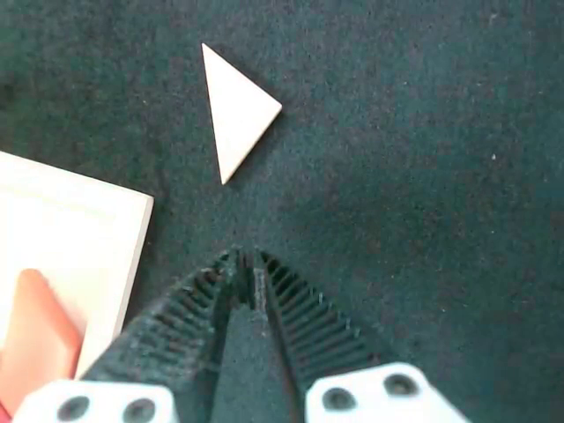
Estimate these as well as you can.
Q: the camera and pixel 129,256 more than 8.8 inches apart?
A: No.
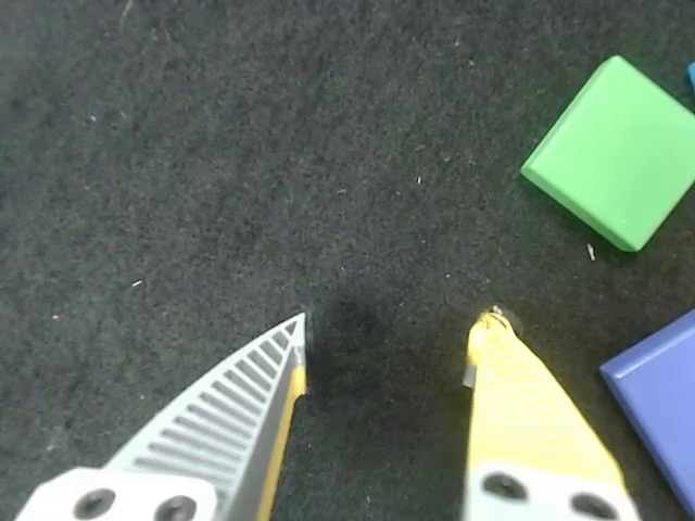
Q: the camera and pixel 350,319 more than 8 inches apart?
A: No.
